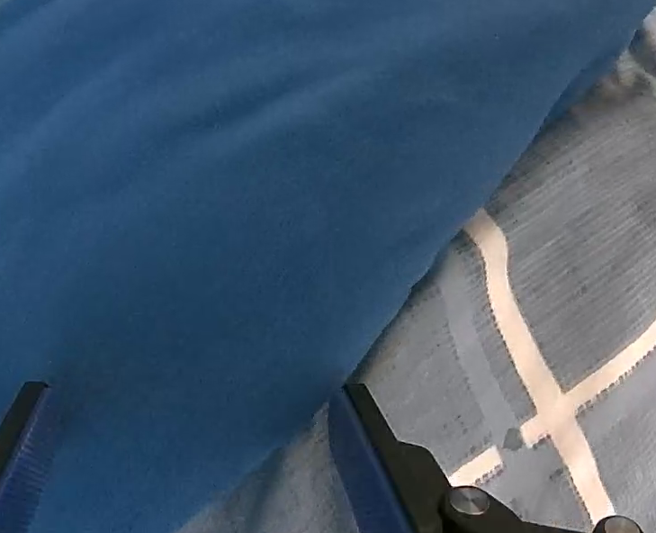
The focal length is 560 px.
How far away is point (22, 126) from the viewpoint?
0.397 feet

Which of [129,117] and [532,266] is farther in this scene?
[532,266]

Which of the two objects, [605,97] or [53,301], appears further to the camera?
[605,97]

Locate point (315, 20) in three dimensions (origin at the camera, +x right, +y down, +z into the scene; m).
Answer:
(-0.001, -0.064, 0.136)

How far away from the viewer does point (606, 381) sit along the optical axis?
141mm

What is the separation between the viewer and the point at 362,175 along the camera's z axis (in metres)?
0.127

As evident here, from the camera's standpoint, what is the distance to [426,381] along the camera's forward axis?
13.7 cm

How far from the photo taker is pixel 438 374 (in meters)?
0.138

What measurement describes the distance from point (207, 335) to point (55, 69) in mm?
80

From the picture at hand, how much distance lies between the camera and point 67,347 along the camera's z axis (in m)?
0.110

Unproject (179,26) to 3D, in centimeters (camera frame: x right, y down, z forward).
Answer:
(-3.6, -6.2, 13.0)

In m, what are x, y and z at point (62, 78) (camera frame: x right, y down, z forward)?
(-0.066, -0.049, 0.124)

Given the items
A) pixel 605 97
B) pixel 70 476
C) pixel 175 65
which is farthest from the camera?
pixel 605 97

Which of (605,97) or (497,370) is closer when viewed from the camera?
(497,370)

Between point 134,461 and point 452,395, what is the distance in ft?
0.258

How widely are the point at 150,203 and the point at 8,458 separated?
0.212 ft

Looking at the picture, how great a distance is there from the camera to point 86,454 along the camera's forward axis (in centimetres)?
10.8

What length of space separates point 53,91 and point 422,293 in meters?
0.108

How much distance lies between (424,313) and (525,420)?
0.041 metres

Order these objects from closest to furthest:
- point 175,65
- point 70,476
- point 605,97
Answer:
point 70,476, point 175,65, point 605,97

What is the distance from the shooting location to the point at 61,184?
0.388 feet

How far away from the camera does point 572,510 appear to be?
130mm

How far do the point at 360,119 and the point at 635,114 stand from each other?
0.109 m
